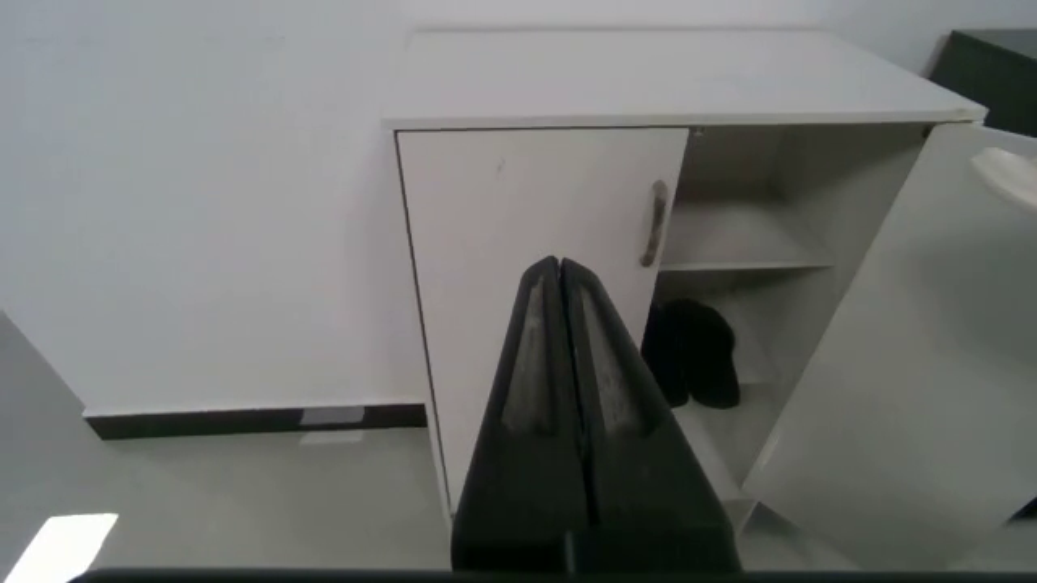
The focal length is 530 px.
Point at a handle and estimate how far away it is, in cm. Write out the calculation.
Location: (1007, 170)
Opposite edges: (1000, 195), (1014, 154)
Size in the image = √((1014 - 1000)² + (195 - 154)²) = 43 px
Actual size ≈ 3.5 cm
Distance = focal length × actual size / size in the image = 530 × 3.5 / 43 = 43.1 cm
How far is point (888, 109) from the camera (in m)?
0.450
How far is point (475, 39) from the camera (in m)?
0.604
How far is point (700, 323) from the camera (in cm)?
77.1
